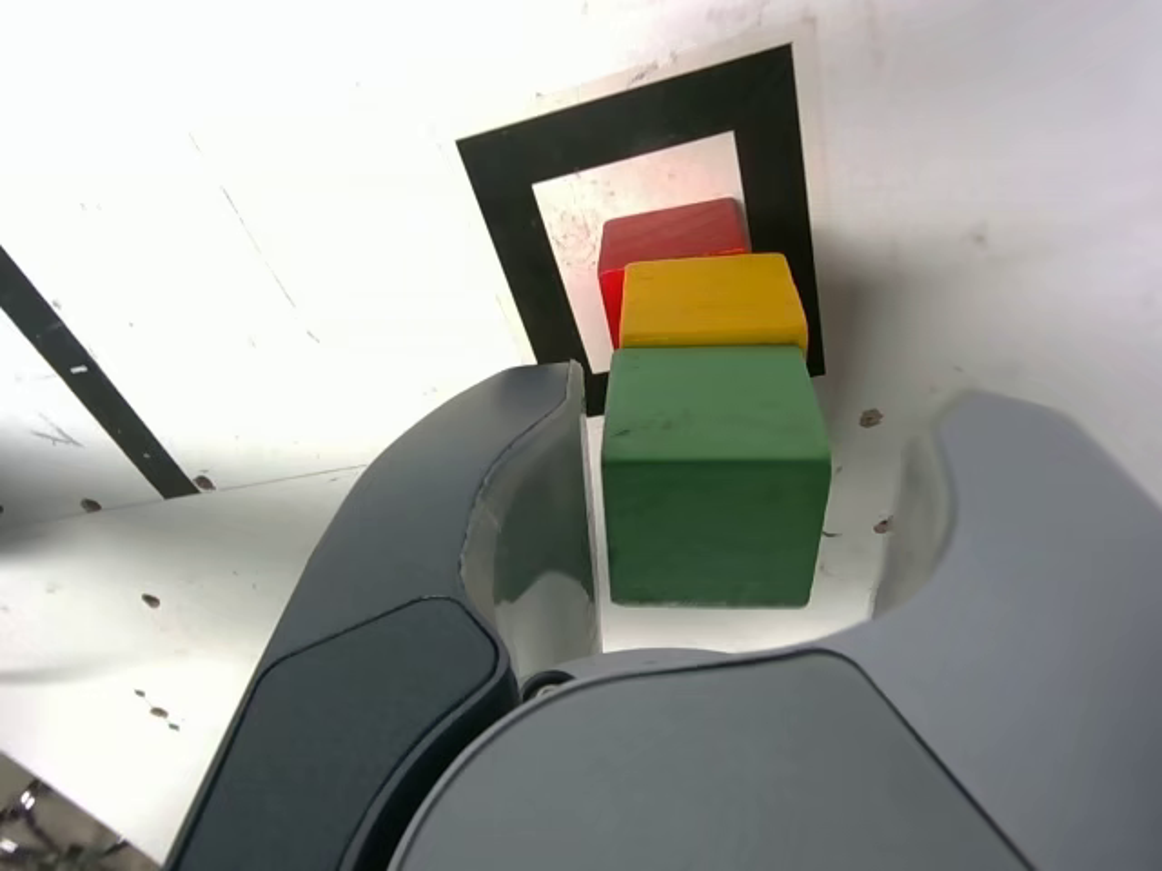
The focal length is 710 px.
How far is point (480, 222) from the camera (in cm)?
22.5
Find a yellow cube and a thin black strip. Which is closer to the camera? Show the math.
Yellow cube: at (712, 303), depth: about 16.1 cm
Thin black strip: at (91, 381), depth: about 28.0 cm
Comparison: 16.1 < 28.0
Closer to the camera: yellow cube
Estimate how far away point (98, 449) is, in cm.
30.3
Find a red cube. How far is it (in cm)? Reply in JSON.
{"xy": [672, 236], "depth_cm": 19.9}
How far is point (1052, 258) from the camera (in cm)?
21.4
